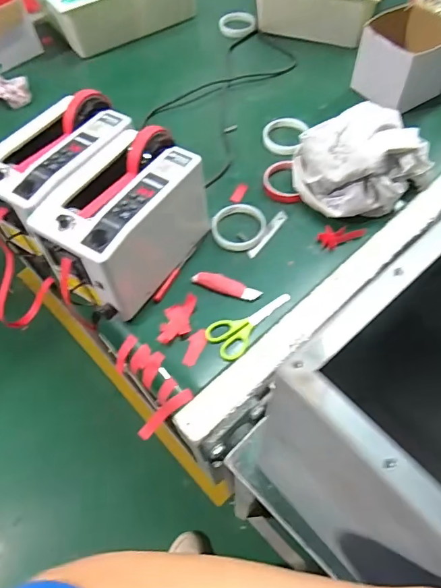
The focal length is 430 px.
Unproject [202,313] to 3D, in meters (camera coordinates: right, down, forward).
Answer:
(-0.026, 0.028, 0.616)

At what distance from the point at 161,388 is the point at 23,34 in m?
0.89

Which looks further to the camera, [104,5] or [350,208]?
[104,5]

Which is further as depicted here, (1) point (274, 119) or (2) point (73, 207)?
(1) point (274, 119)

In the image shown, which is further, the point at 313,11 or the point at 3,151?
the point at 313,11

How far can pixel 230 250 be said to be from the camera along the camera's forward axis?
68.0cm

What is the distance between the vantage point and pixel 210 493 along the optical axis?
1173mm

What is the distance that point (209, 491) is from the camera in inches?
46.41

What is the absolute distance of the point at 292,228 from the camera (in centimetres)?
69.0

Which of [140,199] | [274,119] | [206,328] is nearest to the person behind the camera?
[140,199]

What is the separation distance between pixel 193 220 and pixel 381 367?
331 mm

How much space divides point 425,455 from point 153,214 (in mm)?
444

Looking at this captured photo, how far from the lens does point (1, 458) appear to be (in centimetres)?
133.0

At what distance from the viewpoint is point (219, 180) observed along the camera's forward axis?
762 millimetres

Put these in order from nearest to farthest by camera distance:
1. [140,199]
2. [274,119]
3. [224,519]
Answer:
[140,199], [274,119], [224,519]

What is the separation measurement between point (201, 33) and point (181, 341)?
2.696ft

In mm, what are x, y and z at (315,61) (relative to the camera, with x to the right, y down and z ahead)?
(206, -507, 933)

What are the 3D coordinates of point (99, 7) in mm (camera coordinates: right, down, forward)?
(-261, -616, 923)

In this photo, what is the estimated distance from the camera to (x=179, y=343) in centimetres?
59.3

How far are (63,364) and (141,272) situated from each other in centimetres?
101.7

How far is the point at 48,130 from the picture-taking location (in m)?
0.65

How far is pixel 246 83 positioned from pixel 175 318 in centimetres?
55.6

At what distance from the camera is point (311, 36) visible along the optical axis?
3.162 feet
